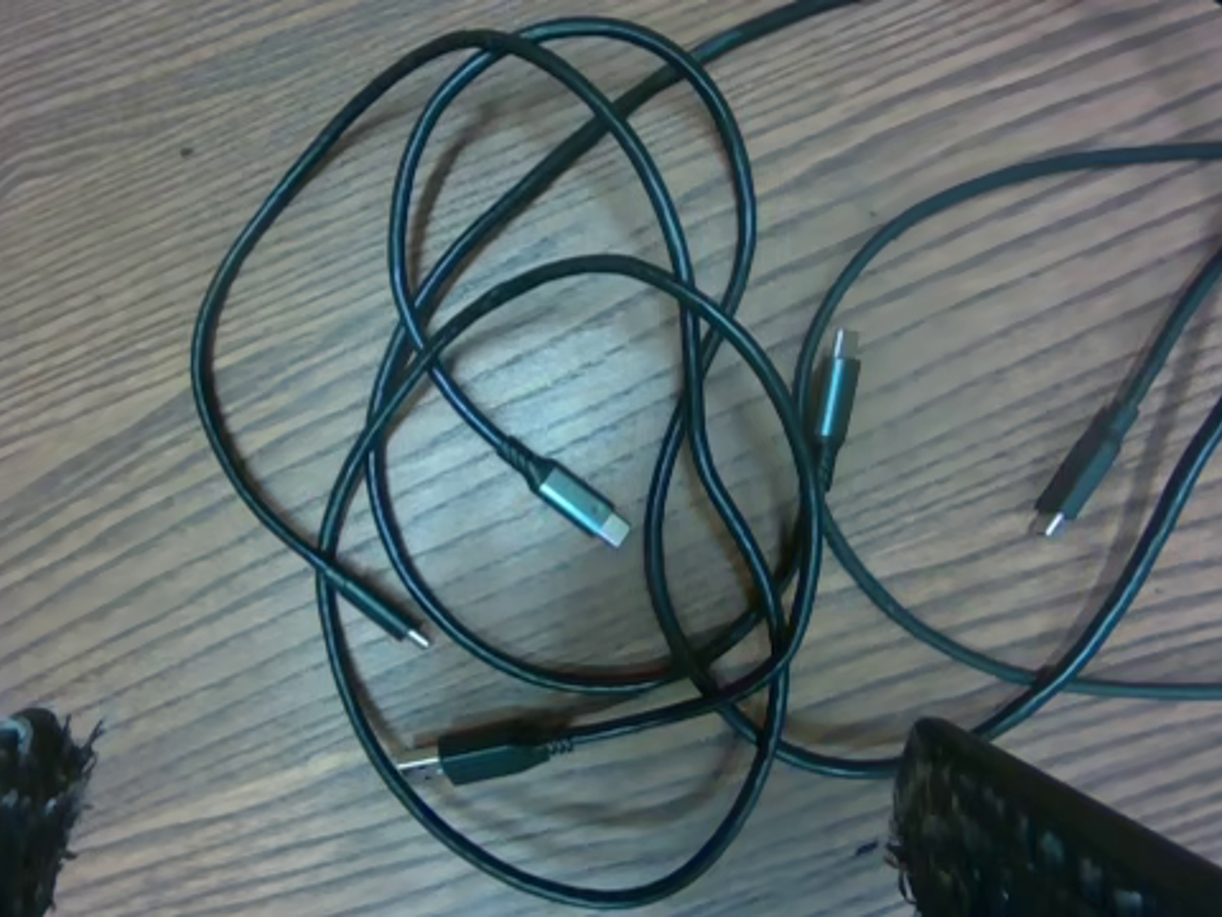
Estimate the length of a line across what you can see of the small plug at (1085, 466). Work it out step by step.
True span ≈ 4.1 cm
Edge pixels: (1039, 534), (1125, 408)
Span in pixels = √((1125 − 1039)² + (534 − 408)²) = 153 px
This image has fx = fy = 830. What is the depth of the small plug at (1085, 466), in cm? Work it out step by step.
Distance = focal length × true span / span in pixels = 830 × 4.1 / 153 = 22.2 cm
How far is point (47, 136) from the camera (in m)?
0.26
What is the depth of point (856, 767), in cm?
22.2
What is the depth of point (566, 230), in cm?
24.2
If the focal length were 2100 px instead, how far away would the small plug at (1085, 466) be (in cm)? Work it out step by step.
Distance = focal length × true span / span in pixels = 2100 × 4.1 / 153 = 56.3 cm
